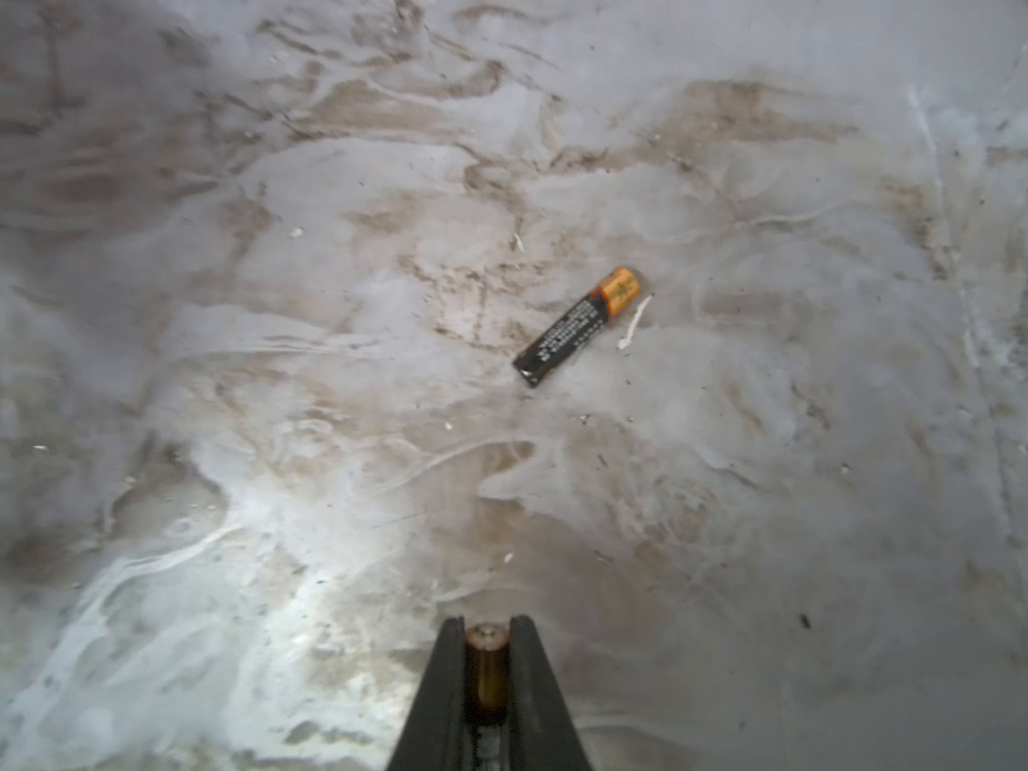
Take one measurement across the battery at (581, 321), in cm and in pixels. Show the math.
Actual span: about 4.3 cm
Opposite edges: (522, 375), (634, 275)
Span in pixels = sqrt((634 - 522)^2 + (375 - 275)^2) = 150 px
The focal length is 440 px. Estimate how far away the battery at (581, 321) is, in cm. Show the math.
Distance = focal length * actual span / span in pixels = 440 * 4.3 / 150 = 12.6 cm
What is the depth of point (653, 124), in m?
0.14
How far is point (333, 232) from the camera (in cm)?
14.2
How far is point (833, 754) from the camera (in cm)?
12.3
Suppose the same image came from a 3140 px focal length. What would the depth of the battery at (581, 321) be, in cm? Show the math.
Distance = focal length * actual span / span in pixels = 3140 * 4.3 / 150 = 90.0 cm
